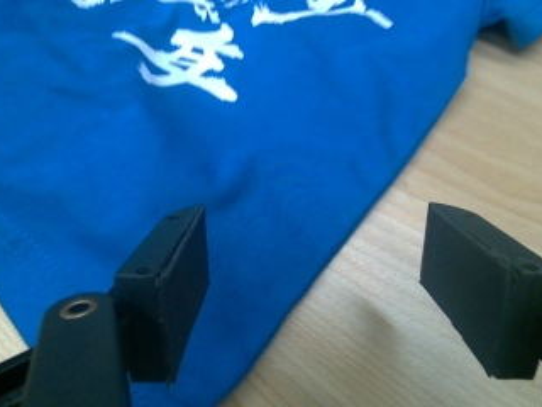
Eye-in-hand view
Guess how far pixel (280, 95) is from the lens. In inches, please. No need to be exact.
=> 7 inches
Could you estimate how far pixel (366, 280) is from the camera (inches)? No need to be exact.
=> 5 inches
Which has the larger depth value, pixel (183, 70) or pixel (282, 256)?
=> pixel (183, 70)
Length of the straight line joining pixel (282, 256) and pixel (183, 70) (inches)? No need to be exact.
=> 4 inches
